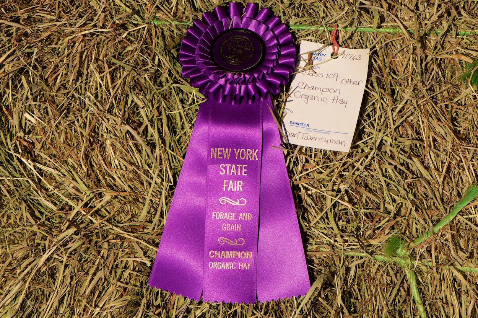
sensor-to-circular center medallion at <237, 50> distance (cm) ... 41.6
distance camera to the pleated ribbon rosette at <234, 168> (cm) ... 42.3
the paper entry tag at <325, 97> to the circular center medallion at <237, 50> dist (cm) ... 9.9
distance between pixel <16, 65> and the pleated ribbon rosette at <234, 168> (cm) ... 24.4
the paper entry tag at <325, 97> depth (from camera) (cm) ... 42.6
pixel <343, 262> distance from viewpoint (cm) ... 43.1
